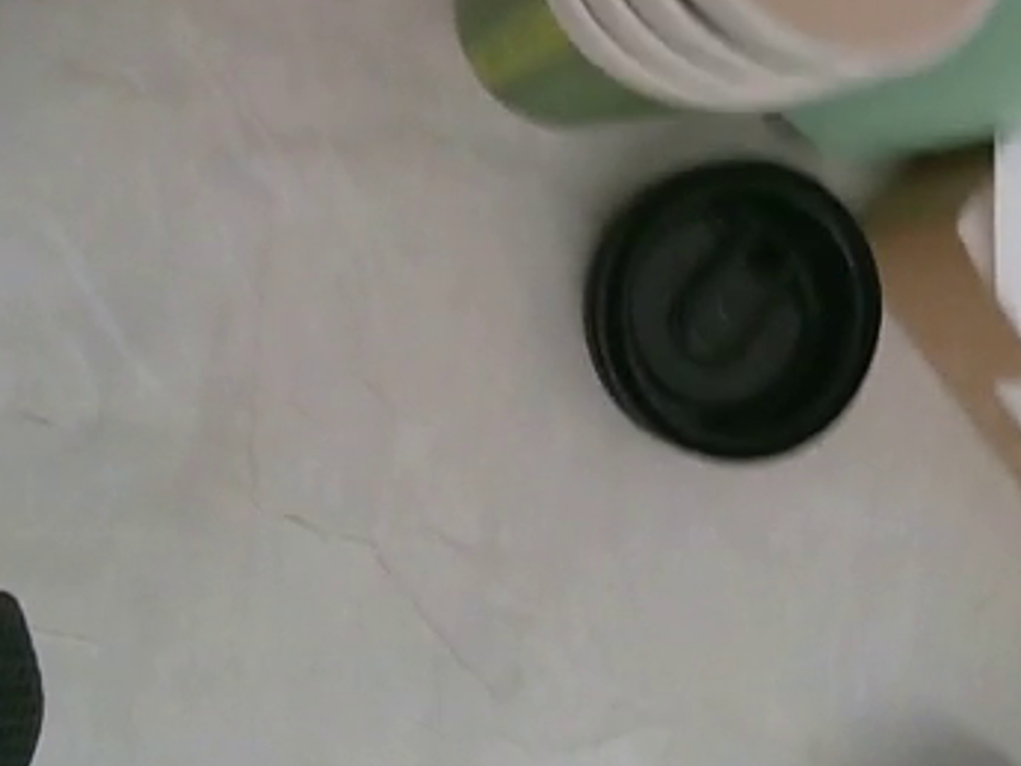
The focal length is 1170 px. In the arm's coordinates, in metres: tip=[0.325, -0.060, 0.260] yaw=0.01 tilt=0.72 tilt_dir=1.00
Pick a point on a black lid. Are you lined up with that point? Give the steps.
Black lid: pixel (732, 294)
Spot straight below the gripper: (196, 463)
Offset right in the image ≈ 0.152 m
Offset up in the image ≈ 0.047 m
Image right, in the arm's axes = (cos(yaw), sin(yaw)) = (cos(0.01), sin(0.01)) = (1.000, 0.010)
Image up, in the arm's axes = (-sin(yaw), cos(yaw)) = (-0.010, 1.000)
Move = offset right × image right + offset up × image up = 0.152 × (1.000, 0.010) + 0.047 × (-0.010, 1.000) = (0.152, 0.049) m
Goal = tip + move = (0.325, -0.060) + (0.152, 0.049) = (0.477, -0.011) m
Length of the move = √(0.152² + 0.049²) = 0.160 m
Lined up (within 0.02 m)? 0.160 ≥ 0.02, so no
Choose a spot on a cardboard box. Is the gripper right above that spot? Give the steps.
Cardboard box: pixel (942, 300)
Spot straight below the gripper: (196, 463)
Offset right in the image ≈ 0.225 m
Offset up in the image ≈ 0.046 m
Image right, in the arm's axes = (cos(yaw), sin(yaw)) = (cos(0.01), sin(0.01)) = (1.000, 0.010)
Image up, in the arm's axes = (-sin(yaw), cos(yaw)) = (-0.010, 1.000)
Move = offset right × image right + offset up × image up = 0.225 × (1.000, 0.010) + 0.046 × (-0.010, 1.000) = (0.225, 0.048) m
Goal = tip + move = (0.325, -0.060) + (0.225, 0.048) = (0.550, -0.012) m
Length of the move = √(0.225² + 0.048²) = 0.230 m
Lined up (within 0.02 m)? 0.230 ≥ 0.02, so no
